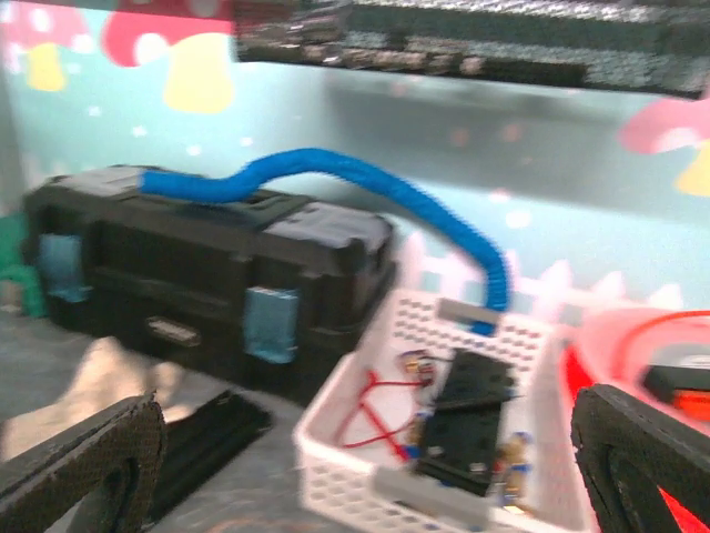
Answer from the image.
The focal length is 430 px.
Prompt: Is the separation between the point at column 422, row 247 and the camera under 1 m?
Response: Yep.

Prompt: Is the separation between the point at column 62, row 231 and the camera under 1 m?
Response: Yep.

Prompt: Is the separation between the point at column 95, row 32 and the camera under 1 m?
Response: Yep.

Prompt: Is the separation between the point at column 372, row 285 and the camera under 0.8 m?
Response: Yep.

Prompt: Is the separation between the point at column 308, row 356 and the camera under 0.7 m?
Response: Yep.

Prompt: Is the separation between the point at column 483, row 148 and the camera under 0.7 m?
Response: Yep.

